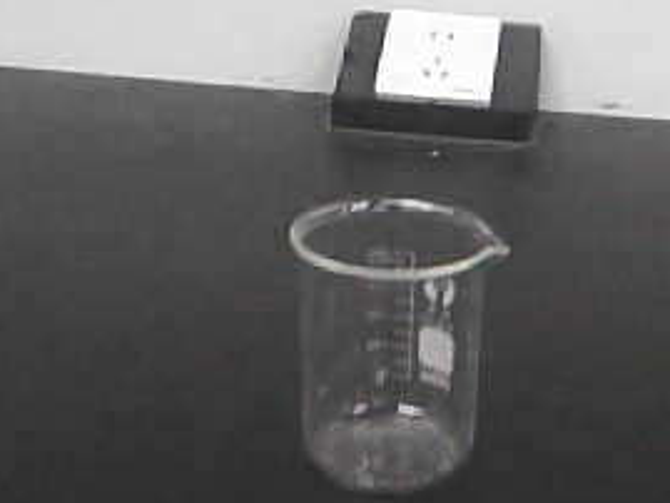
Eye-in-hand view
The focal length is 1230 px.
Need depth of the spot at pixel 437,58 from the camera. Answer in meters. Estimated at 0.927m.
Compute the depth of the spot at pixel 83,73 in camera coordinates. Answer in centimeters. It's roughly 105.4cm from the lens.
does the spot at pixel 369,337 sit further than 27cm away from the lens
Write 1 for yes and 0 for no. 1
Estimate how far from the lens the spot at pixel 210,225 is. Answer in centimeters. Maybe 74.3cm.
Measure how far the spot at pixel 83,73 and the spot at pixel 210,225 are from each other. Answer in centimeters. Best guess: 36.1cm.
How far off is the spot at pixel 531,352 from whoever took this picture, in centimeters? 58.8cm from the camera.
